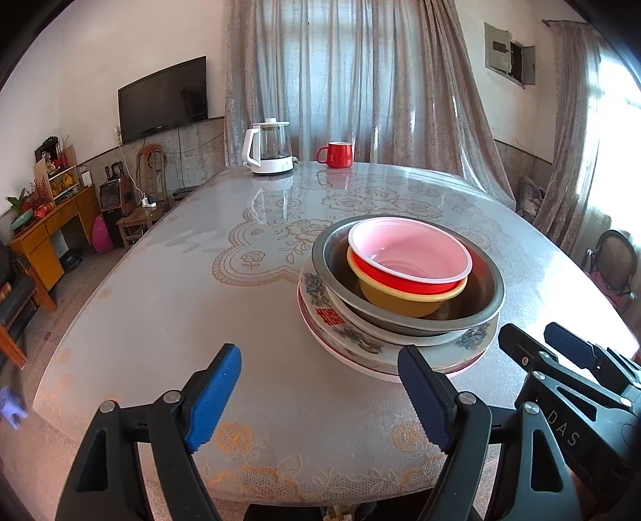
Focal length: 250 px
distance to the surface at (x=454, y=153) minus distance to the surface at (x=284, y=326) (cm): 126.0
lens-to-surface at (x=363, y=356) distance (cm): 15.7
greater camera distance (the surface at (x=466, y=429), the surface at (x=174, y=129)): surface at (x=174, y=129)
the surface at (x=407, y=95) camera range (cm): 137.9
